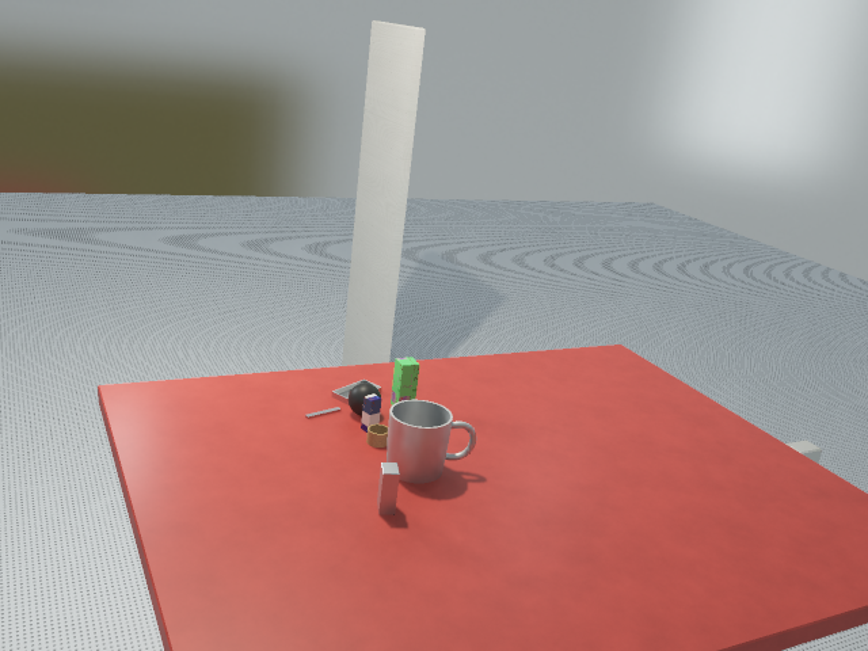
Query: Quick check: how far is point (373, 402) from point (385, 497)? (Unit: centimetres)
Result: 22.6 cm
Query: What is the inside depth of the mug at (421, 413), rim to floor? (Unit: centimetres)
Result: 8.3 cm
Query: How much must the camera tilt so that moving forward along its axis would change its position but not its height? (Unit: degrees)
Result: 20°
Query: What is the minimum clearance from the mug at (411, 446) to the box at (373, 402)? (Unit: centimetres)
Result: 7.3 cm
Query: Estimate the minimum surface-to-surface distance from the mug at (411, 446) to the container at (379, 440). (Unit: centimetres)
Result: 3.0 cm
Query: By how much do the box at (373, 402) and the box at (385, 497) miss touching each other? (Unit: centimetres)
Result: 19.2 cm
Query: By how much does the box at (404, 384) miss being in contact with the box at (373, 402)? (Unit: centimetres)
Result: 7.4 cm
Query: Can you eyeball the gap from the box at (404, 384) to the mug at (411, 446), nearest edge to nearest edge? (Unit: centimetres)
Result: 13.9 cm
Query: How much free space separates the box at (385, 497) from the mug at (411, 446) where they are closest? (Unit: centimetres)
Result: 5.6 cm
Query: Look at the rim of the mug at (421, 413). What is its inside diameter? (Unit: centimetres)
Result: 8.2 cm
